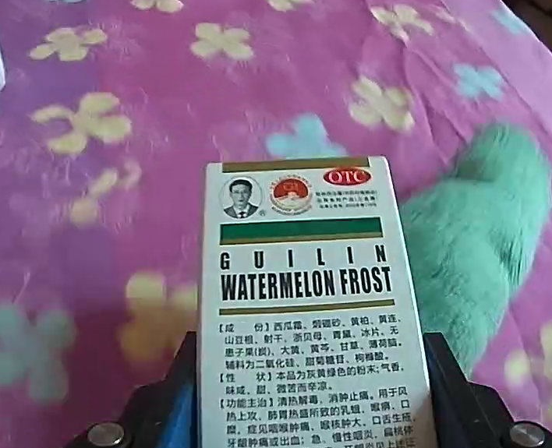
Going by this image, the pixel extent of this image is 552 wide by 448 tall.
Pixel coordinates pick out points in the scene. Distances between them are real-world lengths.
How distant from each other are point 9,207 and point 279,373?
14.6 cm

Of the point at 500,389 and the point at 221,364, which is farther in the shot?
the point at 500,389

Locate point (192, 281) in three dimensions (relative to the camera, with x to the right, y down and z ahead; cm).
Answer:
(-3.1, 2.1, 17.4)

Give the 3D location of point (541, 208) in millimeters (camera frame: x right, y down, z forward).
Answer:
(108, -6, 175)

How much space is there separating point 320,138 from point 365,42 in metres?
0.096

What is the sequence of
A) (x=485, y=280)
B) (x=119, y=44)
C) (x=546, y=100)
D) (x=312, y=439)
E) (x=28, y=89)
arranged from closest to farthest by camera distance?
1. (x=312, y=439)
2. (x=485, y=280)
3. (x=28, y=89)
4. (x=119, y=44)
5. (x=546, y=100)

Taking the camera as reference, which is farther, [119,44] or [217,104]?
[119,44]

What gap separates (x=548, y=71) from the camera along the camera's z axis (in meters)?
0.304

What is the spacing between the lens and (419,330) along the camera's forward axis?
0.103 m

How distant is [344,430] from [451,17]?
12.77 inches

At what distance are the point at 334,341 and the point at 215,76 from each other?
0.178 metres

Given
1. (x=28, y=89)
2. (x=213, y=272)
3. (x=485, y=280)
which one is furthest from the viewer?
(x=28, y=89)

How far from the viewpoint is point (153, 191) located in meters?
0.195

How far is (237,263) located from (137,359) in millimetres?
69

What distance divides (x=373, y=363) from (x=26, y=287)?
13.2 centimetres

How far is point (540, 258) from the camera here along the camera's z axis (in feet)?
0.660

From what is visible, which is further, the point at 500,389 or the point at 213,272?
the point at 500,389

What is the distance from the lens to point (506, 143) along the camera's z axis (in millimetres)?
185

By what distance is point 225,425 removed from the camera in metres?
0.092

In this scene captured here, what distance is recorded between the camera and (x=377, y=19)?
299 millimetres

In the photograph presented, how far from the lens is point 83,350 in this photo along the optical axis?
0.153 m

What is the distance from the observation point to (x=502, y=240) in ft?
0.497

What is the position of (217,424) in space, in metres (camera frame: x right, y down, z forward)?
(-0.012, 0.041, 0.092)
